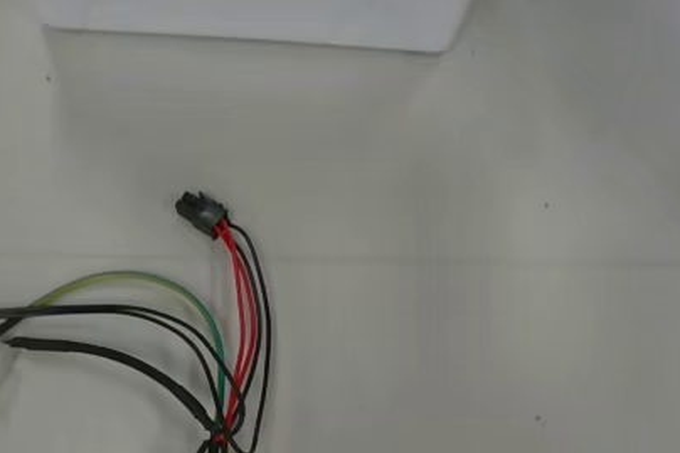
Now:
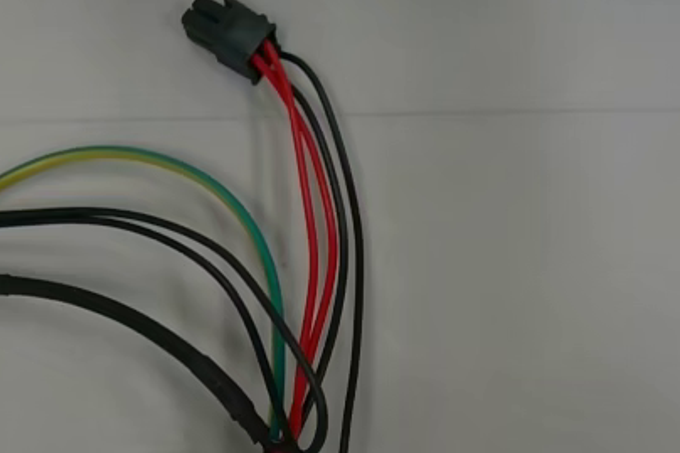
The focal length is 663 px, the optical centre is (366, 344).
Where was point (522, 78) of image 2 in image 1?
[367, 238]
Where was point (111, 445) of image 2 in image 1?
[120, 438]
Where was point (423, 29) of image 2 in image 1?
[311, 210]
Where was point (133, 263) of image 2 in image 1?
[139, 336]
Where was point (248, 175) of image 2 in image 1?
[207, 289]
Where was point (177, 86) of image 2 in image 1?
[169, 239]
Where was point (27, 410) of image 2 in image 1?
[72, 418]
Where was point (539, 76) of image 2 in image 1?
[377, 237]
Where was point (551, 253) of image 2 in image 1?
[381, 335]
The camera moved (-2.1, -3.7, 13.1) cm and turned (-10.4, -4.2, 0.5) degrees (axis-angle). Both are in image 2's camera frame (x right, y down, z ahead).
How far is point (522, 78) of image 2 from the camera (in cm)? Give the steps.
Same point in image 1: (367, 238)
Lens distortion: small
Corrected for the turn = (367, 238) rotated by (10.4, 4.2, -0.5) degrees = (416, 109)
Parallax in x = 416 - 522 = -106 px
Pixels from centre = 416 - 366 = 50 px
Depth = (focal length * move right - pixels from centre * move ahead) / parallax = (663 * (-2.1) - 50 * 13.1) / (-106) = (-1392.3 - 655) / (-106) = -2047.3 / (-106) = 19.3 cm
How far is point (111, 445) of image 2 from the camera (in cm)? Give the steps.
Same point in image 1: (120, 438)
Lens distortion: small
Corrected for the turn = (120, 438) rotated by (10.4, 4.2, -0.5) degrees = (176, 318)
Parallax in y = 318 - 445 = -127 px
Pixels from centre = 318 - 344 = -26 px
Depth = (focal length * move down - pixels from centre * move ahead) / parallax = (663 * (-3.7) - (-26) * 13.1) / (-127) = (-2453.1 - (-340.6)) / (-127) = -2112.5 / (-127) = 16.6 cm
